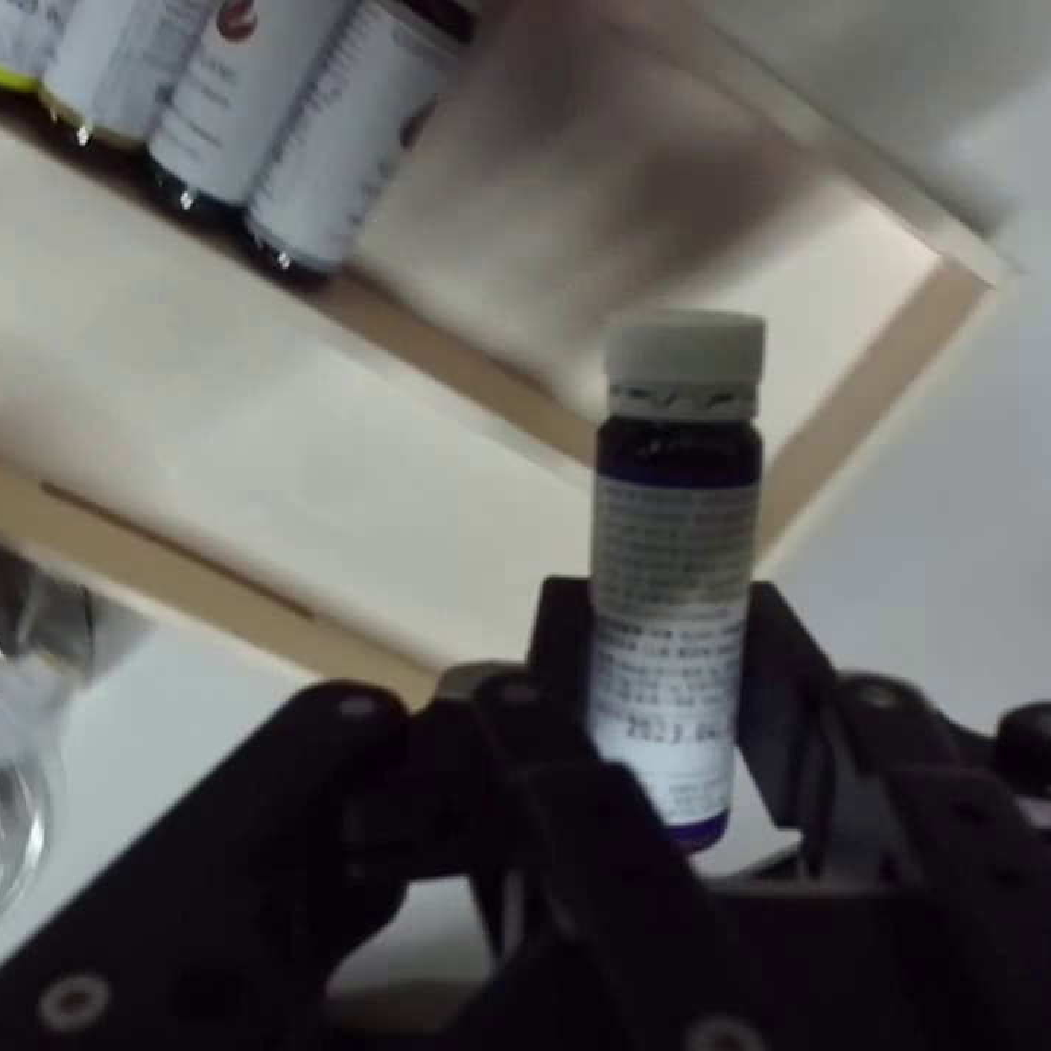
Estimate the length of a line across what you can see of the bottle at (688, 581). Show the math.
Real span ≈ 2.4 cm
Edges: (589, 577), (752, 585)
Span in pixels = sqrt((752 - 589)^2 + (585 - 577)^2) = 163 px
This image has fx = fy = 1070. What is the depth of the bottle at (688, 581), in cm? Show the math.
Distance from the camera = focal length * real span / span in pixels = 1070 * 2.4 / 163 = 15.8 cm
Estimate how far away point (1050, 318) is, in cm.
26.8
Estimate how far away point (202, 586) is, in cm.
29.1
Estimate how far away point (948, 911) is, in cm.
8.6
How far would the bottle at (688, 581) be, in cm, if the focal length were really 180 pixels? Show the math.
Distance from the camera = focal length * real span / span in pixels = 180 * 2.4 / 163 = 2.7 cm
